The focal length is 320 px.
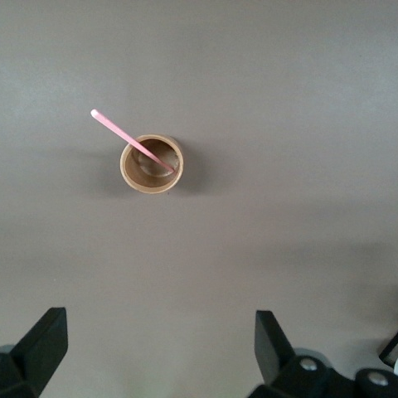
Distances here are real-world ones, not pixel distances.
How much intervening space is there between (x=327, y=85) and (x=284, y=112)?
8.0 centimetres

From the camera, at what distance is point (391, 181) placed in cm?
56.2

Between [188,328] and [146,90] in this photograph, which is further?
[188,328]

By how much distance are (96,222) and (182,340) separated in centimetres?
28.2

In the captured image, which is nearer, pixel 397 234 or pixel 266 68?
pixel 266 68

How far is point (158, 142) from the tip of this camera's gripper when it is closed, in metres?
0.378

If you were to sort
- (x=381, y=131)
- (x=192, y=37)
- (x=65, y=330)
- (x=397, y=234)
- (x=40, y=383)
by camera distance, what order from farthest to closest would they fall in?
(x=397, y=234) → (x=381, y=131) → (x=192, y=37) → (x=65, y=330) → (x=40, y=383)

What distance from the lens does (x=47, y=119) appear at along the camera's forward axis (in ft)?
1.730

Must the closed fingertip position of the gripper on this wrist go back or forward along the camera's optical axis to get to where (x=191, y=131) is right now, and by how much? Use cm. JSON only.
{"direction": "forward", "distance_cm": 37.5}

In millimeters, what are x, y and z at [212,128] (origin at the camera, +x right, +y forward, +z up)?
(21, 537, 117)

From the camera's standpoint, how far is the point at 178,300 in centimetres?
60.0

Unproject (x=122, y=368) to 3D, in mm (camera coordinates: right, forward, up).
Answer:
(-153, 628, -338)

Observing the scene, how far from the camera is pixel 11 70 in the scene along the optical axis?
510 mm

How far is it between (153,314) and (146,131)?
341 mm

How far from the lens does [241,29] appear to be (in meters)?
0.508

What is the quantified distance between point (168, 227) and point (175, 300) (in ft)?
0.470

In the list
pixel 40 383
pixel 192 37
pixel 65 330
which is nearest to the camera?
pixel 40 383

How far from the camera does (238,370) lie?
63.4cm

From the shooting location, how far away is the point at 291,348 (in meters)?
0.117

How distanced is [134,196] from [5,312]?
0.346 meters

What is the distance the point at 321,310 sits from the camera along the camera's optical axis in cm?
61.0

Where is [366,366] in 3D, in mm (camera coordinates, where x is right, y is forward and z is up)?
(329, 636, -329)

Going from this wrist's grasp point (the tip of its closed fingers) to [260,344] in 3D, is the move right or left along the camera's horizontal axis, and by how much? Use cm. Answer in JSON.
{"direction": "right", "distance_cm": 4.5}

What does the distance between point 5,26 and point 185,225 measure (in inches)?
17.26

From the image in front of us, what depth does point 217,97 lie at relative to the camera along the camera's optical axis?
1.731ft

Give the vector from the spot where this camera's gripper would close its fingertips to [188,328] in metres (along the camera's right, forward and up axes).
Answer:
(-0.003, 0.450, -0.188)

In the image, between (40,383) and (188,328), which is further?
(188,328)
